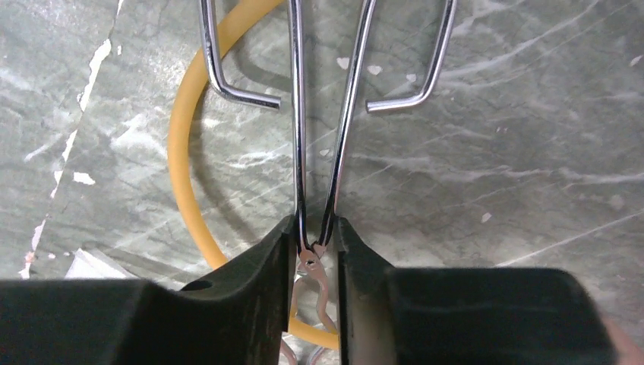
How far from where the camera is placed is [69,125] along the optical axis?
0.418 feet

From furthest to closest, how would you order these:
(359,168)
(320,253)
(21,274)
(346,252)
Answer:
(21,274) → (320,253) → (359,168) → (346,252)

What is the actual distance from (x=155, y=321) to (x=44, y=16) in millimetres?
122

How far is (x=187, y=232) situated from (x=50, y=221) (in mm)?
65

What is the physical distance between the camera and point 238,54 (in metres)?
0.111

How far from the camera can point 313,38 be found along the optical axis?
10.8cm

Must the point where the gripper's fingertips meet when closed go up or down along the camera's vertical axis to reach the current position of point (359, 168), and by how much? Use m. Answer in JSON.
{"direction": "up", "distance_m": 0.024}

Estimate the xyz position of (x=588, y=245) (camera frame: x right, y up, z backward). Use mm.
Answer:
(123, -30, -154)

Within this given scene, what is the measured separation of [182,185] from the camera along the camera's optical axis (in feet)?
0.433

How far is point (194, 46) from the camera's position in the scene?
0.110 m

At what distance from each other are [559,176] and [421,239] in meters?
0.062

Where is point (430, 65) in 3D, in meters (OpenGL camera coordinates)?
(0.035, 0.039, -0.112)

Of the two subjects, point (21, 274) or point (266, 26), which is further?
point (21, 274)

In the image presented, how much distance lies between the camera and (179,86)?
118 millimetres

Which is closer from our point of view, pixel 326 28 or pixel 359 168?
pixel 326 28

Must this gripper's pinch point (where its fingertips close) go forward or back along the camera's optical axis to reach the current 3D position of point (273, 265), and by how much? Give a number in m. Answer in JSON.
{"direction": "back", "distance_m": 0.047}

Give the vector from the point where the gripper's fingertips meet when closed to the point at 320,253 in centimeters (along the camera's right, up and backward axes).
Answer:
(0.2, -1.5, -0.6)

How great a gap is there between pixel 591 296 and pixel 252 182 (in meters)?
0.187

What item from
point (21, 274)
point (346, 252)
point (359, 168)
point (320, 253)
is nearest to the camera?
point (346, 252)

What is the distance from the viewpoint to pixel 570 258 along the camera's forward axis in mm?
160

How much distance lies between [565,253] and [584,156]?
0.180ft

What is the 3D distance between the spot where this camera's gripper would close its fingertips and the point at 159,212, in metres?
0.071

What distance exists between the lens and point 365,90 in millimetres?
117

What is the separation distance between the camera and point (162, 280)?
0.174 meters

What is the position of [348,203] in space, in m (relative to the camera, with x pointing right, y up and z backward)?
(0.009, -0.010, -0.144)

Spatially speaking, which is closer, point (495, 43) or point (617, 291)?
point (495, 43)

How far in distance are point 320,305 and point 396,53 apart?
133mm
